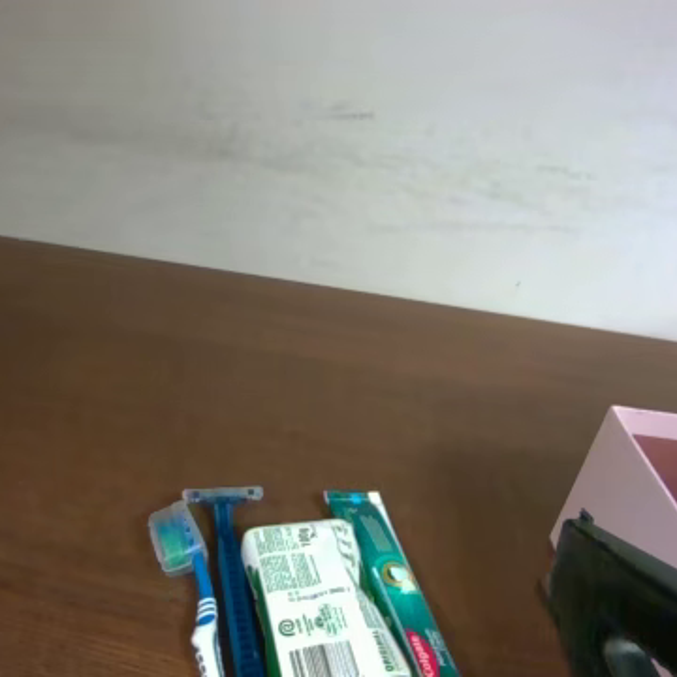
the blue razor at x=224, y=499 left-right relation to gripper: left
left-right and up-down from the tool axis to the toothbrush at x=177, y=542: left by 41 millimetres, then down by 157 millimetres
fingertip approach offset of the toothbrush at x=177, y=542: 164 millimetres
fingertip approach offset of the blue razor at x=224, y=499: 201 millimetres
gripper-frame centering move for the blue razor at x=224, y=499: left by 19 millimetres, then down by 161 millimetres
